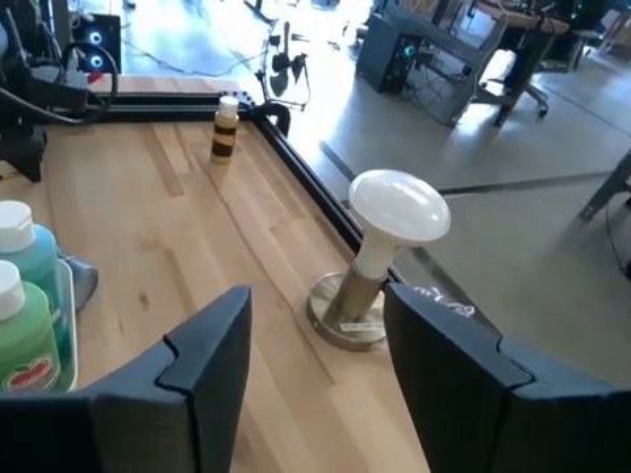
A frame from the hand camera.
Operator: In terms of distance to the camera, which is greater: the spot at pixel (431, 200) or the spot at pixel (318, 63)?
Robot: spot at pixel (318, 63)
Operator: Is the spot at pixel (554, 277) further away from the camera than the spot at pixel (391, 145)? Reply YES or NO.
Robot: NO
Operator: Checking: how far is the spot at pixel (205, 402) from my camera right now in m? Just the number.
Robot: 0.06
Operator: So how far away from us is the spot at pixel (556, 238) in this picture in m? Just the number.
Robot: 2.49
